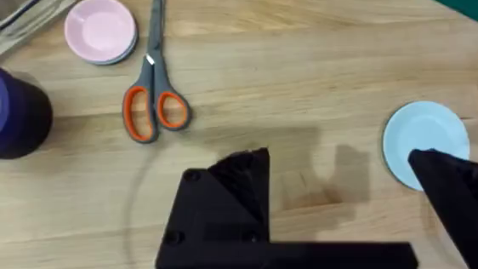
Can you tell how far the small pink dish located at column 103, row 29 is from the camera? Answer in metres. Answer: 0.375
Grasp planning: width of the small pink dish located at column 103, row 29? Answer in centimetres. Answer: 8.6
